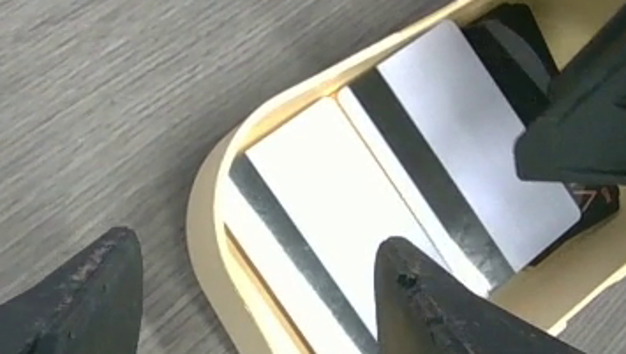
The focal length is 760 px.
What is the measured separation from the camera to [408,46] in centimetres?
26.2

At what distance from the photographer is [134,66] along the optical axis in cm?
23.6

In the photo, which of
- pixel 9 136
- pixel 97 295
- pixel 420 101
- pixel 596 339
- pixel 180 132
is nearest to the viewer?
pixel 97 295

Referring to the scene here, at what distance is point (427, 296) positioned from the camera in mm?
107

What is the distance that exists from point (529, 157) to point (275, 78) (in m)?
0.09

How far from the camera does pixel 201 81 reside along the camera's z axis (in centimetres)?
24.4

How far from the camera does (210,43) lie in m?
0.25

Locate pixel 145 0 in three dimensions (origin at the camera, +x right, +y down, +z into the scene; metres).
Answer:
(-0.054, -0.057, 0.241)

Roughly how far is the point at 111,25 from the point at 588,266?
171 mm

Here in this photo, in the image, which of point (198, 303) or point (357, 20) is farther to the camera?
point (357, 20)

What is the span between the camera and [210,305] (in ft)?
0.74

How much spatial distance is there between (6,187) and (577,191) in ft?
0.64

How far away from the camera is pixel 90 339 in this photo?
0.10 m

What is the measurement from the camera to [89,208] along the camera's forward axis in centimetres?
22.2

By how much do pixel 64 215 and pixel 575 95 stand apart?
0.15 metres

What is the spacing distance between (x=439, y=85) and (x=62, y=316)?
189mm

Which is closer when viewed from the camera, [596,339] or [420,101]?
[420,101]

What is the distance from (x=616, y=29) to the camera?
20.8 centimetres

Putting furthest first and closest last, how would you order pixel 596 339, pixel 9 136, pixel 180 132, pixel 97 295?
1. pixel 596 339
2. pixel 180 132
3. pixel 9 136
4. pixel 97 295

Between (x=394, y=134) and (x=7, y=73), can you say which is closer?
(x=7, y=73)

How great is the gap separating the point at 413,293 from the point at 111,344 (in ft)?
0.15

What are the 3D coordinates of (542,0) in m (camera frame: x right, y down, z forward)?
(0.083, -0.065, 0.282)

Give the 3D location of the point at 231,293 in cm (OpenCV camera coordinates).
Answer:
(-2.2, 3.1, 20.1)
